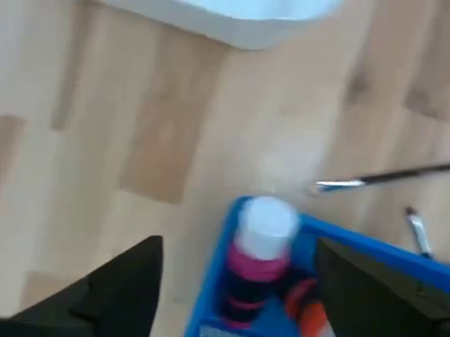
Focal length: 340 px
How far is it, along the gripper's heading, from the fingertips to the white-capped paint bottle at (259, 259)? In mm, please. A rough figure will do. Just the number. 59
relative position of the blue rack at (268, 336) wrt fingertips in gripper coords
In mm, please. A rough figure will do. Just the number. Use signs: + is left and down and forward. -36, 138, 110
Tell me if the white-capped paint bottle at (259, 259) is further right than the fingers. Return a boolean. True
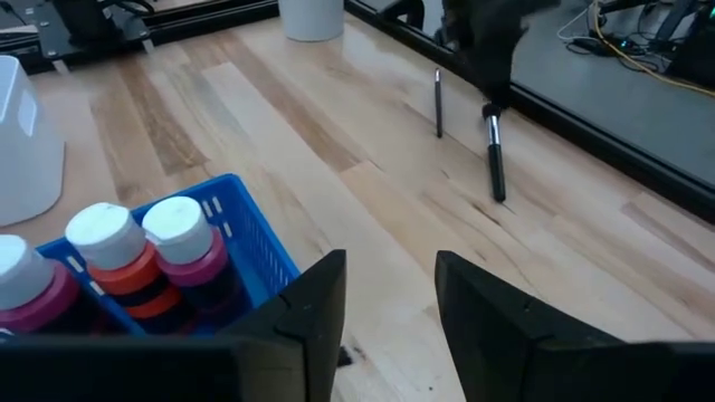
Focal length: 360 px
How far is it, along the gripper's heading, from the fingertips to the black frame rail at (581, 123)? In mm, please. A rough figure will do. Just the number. 278
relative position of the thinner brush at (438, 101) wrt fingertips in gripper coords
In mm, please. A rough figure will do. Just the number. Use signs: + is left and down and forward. -82, -19, 340
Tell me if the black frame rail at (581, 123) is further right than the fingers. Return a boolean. True
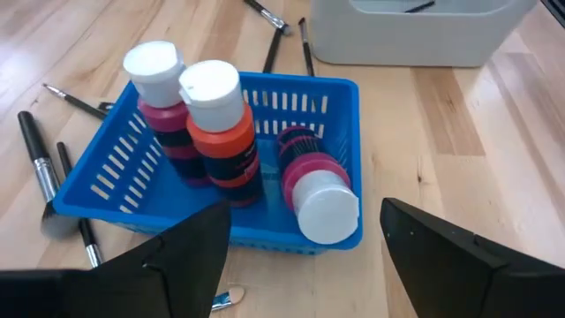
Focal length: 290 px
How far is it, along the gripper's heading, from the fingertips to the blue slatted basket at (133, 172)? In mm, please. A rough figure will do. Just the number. 77
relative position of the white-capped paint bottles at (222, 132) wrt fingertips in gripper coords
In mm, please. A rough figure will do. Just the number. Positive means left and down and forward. 41, -21, 39
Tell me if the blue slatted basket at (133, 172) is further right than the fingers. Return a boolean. False
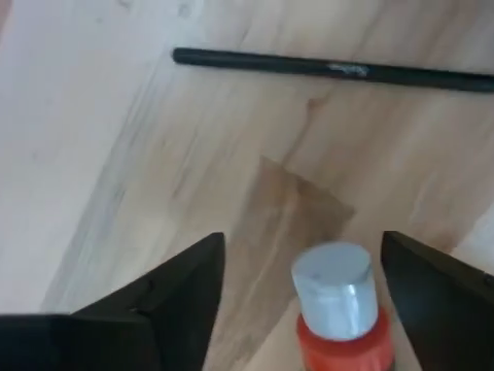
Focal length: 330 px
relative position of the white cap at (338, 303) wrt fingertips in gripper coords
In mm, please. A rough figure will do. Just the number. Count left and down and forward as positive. -9, 14, -11
